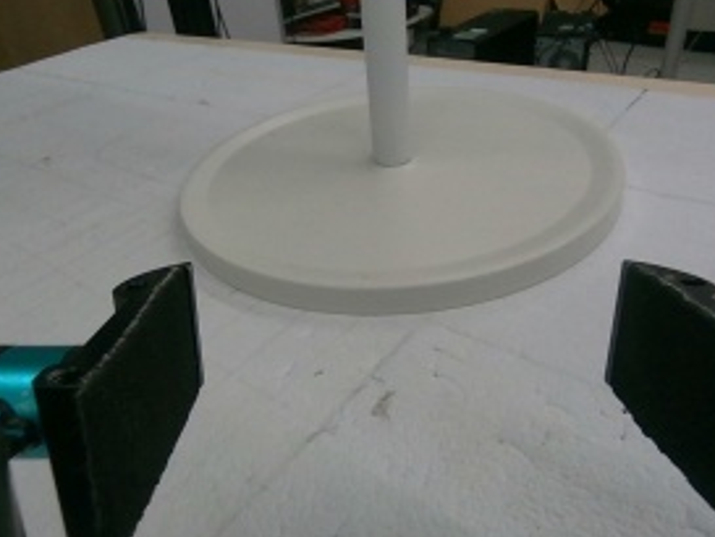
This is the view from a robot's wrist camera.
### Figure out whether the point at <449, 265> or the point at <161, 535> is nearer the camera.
The nearer one is the point at <161, 535>.

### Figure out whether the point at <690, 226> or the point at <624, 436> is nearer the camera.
The nearer one is the point at <624, 436>.

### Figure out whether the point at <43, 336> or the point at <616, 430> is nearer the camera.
The nearer one is the point at <616, 430>.

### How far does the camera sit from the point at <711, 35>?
About 232.1 cm from the camera.

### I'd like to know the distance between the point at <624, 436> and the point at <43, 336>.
It comes to 19.9 cm.

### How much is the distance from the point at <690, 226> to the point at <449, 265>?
Looks like 10.3 cm.

